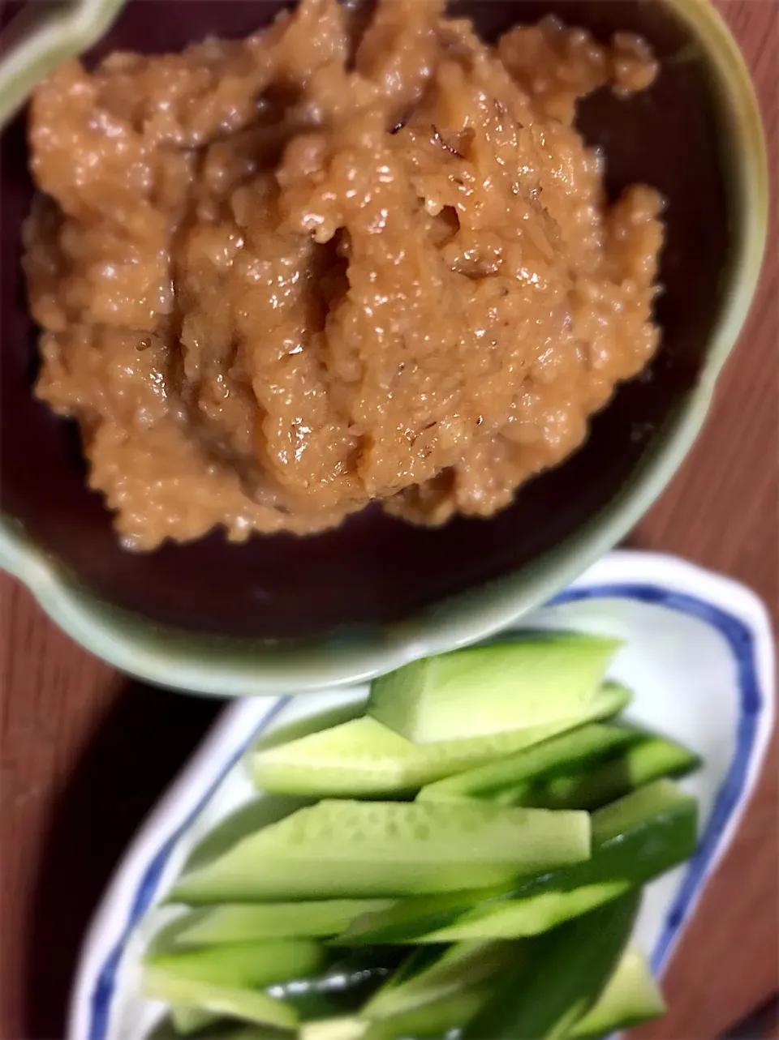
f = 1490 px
Estimate the camera's range to the sliced cucumber spear seen at [388, 851]. A rough figure will do. Spell it out.
Answer:
twenty-three centimetres
what depth is the spot at pixel [119, 468] at
A rough figure will do. Spell it out.
Answer:
nineteen centimetres
the depth at the spot at pixel [641, 207]? A rough figure will do. Spell it out.
Answer:
twenty centimetres
What's the as-the-crow-flies distance from the sliced cucumber spear seen at [388, 851] to the spot at pixel [119, 468]? A rough figure will do. Spell it out.
Answer:
seven centimetres
please estimate depth for the spot at pixel [731, 78]
A rough figure will do. Spell it out.
Answer:
nineteen centimetres
What's the camera depth reading for the spot at pixel [644, 37]? A rough figure will do. Spell it out.
Answer:
nineteen centimetres
